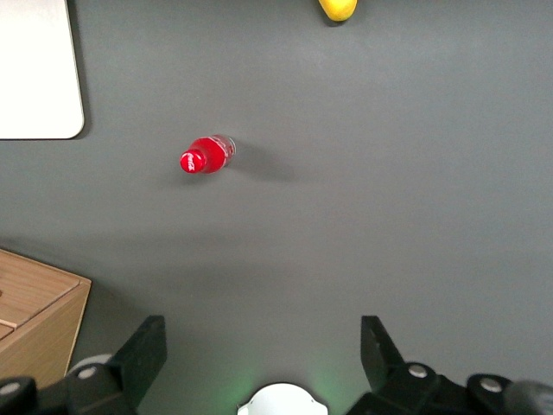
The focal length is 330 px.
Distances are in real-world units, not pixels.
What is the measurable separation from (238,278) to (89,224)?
292 mm

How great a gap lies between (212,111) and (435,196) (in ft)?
1.379

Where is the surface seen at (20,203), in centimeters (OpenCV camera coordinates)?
(-47.5, -0.8, 60.1)

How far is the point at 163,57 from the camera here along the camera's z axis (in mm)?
540

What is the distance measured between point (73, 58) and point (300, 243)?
49.2 centimetres

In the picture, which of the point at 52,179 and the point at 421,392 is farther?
the point at 52,179

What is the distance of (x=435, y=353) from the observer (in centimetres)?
67.8

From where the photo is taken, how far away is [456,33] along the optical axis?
1.744 ft

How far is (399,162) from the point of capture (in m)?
0.583

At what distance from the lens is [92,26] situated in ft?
1.733

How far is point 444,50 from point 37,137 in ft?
2.300

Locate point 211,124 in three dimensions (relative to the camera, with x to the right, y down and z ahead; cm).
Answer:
(-11.8, -14.1, 56.7)

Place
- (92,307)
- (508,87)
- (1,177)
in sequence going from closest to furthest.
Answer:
1. (508,87)
2. (1,177)
3. (92,307)

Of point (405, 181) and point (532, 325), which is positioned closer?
point (405, 181)

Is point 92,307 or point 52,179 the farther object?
point 92,307

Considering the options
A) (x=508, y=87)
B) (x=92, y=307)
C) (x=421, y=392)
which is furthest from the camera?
(x=92, y=307)

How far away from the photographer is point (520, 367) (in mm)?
688

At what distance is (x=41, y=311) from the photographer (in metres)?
0.514

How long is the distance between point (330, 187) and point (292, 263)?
16.0 cm

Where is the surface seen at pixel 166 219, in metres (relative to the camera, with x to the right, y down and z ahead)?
(-0.209, 0.021, 0.608)

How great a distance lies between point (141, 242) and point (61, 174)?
0.599 ft

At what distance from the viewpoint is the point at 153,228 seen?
0.612m

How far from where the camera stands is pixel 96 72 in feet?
1.790
